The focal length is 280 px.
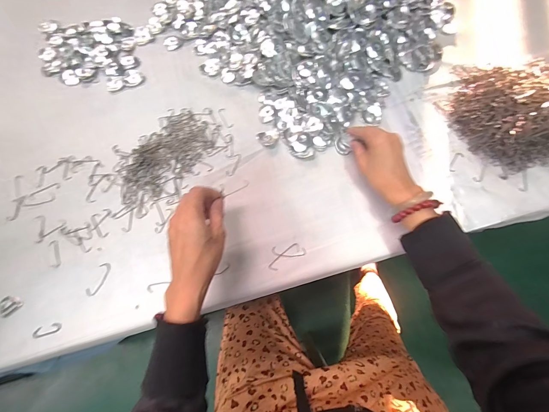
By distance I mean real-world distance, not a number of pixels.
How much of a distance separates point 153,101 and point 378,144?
1.311ft

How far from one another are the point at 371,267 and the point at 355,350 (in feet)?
1.95

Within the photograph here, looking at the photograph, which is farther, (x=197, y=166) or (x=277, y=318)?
(x=277, y=318)

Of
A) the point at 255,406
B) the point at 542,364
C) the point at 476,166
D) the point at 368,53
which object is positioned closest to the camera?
the point at 542,364

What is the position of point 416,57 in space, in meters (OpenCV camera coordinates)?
(0.264, -0.276, 0.531)

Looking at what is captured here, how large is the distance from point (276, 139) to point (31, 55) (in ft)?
1.67

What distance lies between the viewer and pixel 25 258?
1.401 feet

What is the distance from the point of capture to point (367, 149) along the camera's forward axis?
41.0cm

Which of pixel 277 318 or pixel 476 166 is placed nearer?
pixel 476 166

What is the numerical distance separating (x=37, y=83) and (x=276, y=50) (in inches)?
17.62

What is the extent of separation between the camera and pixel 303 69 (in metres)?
0.50

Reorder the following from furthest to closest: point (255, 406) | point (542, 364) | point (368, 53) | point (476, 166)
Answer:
point (368, 53)
point (476, 166)
point (255, 406)
point (542, 364)

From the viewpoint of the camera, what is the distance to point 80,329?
0.40 meters

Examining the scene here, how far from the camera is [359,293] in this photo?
100.3 cm

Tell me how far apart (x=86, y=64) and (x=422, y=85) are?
0.63m

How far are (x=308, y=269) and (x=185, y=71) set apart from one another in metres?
0.43

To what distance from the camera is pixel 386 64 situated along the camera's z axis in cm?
52.6

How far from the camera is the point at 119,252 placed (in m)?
0.43

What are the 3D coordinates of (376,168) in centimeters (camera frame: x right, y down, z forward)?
(14.1, -5.2, 39.3)

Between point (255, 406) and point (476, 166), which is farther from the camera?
point (476, 166)

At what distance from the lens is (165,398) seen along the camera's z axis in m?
0.27

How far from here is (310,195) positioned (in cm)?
46.5

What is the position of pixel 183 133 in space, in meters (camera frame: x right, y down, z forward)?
(-0.158, -0.126, 0.496)
